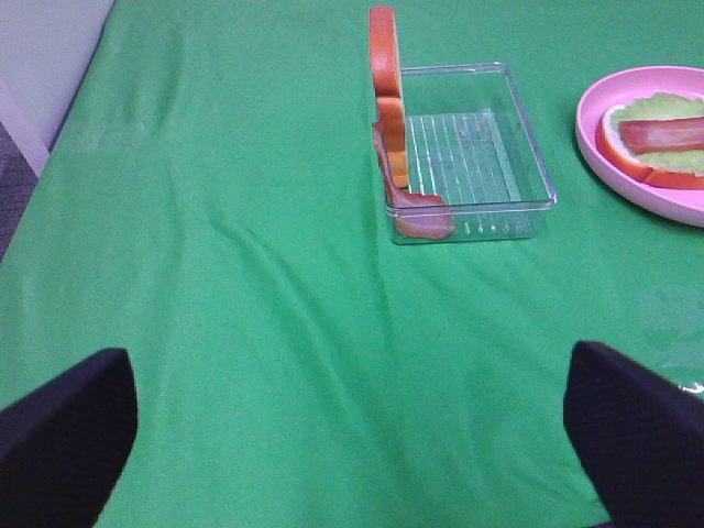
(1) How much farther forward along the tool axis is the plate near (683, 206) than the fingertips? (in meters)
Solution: Roughly 0.309 meters ahead of the tips.
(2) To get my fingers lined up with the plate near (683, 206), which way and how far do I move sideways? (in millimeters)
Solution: Close to 268 millimeters to the right.
